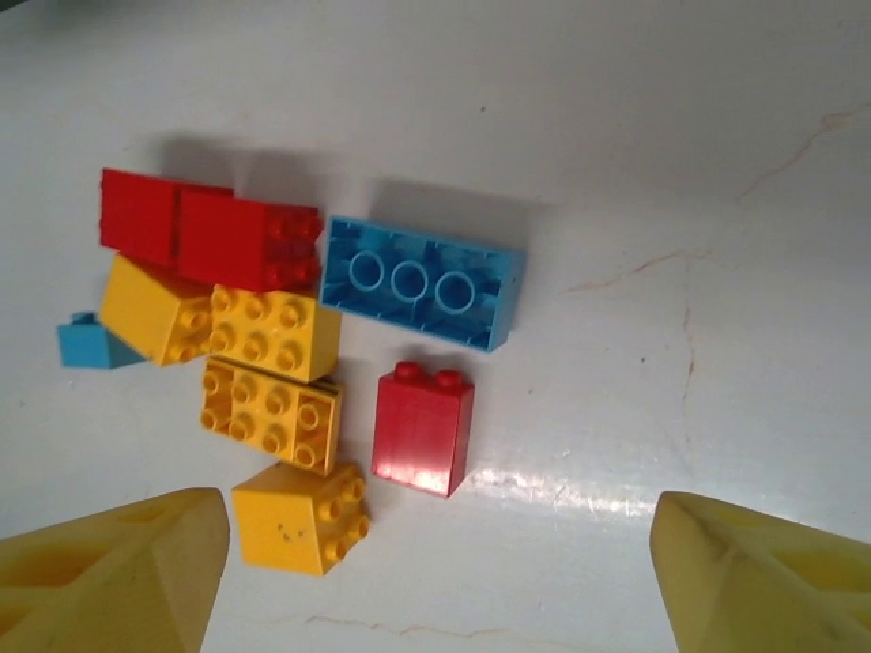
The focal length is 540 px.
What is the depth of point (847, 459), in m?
0.151
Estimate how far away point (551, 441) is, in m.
0.185
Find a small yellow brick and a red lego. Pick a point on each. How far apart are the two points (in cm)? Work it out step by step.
Small yellow brick: at (282, 333), depth ≈ 19.9 cm
Red lego: at (425, 411), depth ≈ 18.5 cm
Offset across the image ≈ 6.0 cm
Depth offset = 19.9 − 18.5 = 1.4 cm
Straight-line distance = √(offset across the image² + depth offset²) = √(6.0² + 1.4²) = 6.2 cm
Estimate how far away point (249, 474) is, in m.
0.244
